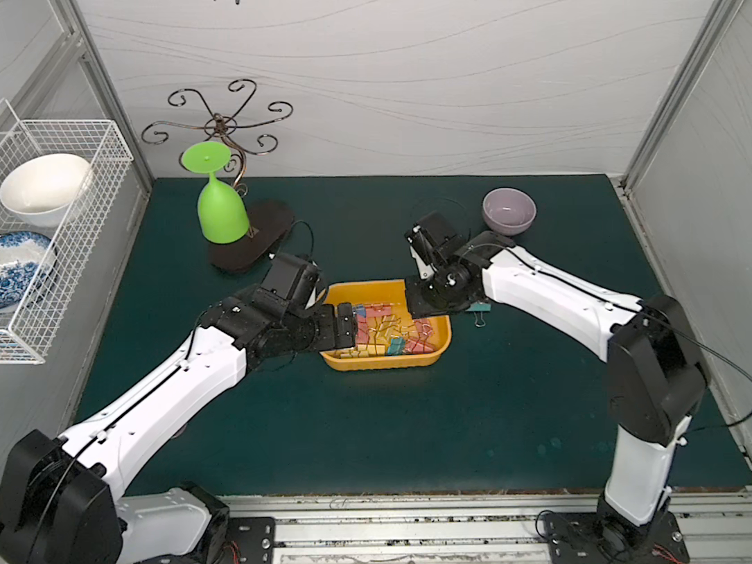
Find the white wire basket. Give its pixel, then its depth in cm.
(1, 251), 65.5 cm
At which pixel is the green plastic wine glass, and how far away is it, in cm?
(224, 217), 87.0 cm
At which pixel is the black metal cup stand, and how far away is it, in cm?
(269, 221), 113.9 cm
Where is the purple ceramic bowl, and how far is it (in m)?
(508, 210), 1.149 m
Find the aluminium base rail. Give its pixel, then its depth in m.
(416, 541), 0.760 m
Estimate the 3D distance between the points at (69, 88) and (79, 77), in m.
0.030
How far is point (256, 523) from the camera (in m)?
0.760
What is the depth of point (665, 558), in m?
0.736
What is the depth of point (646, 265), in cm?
110.0
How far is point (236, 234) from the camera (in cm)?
89.4
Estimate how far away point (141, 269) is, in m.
1.075
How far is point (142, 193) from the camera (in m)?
1.235
